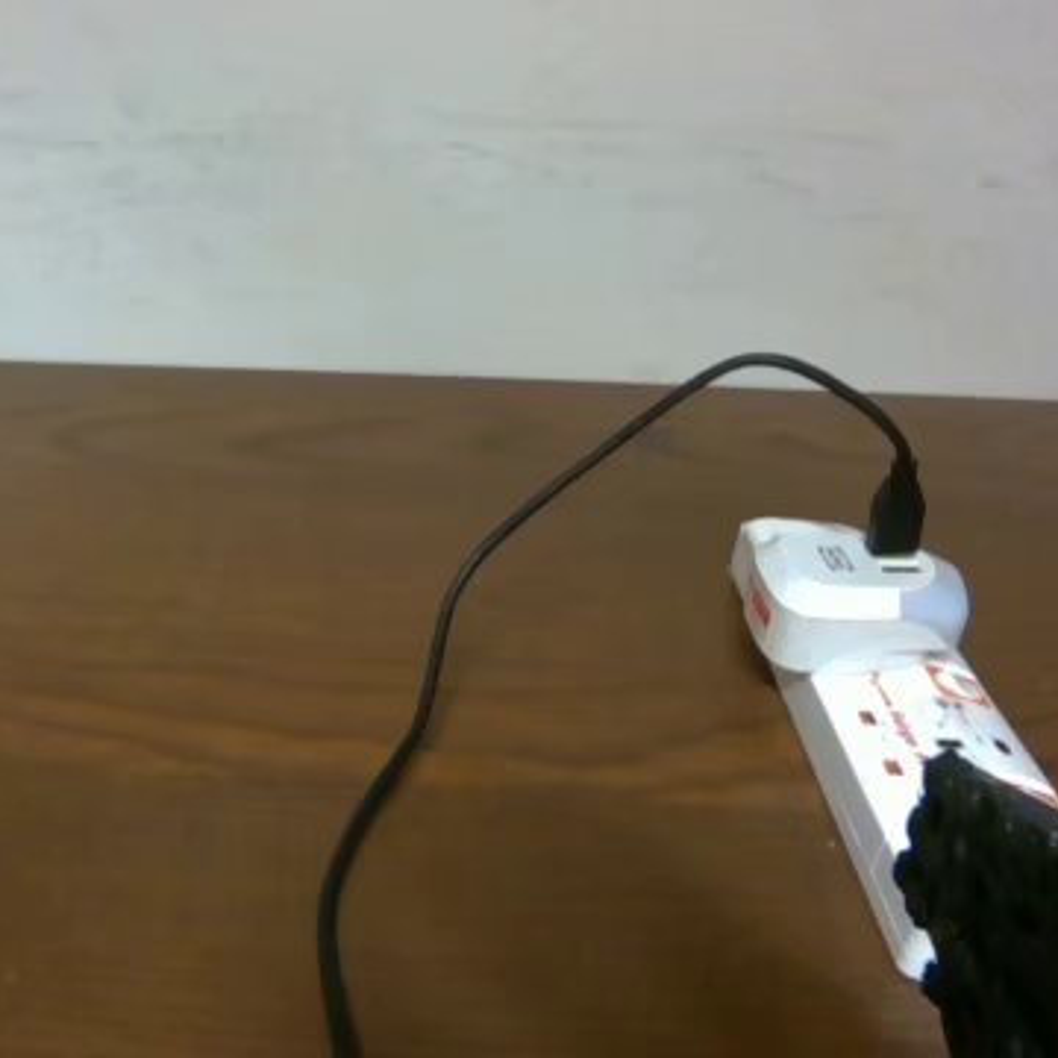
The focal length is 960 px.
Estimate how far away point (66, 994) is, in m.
0.256
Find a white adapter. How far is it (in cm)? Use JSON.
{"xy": [853, 615], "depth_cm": 32.2}
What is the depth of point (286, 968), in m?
0.264
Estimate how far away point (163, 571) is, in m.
0.429
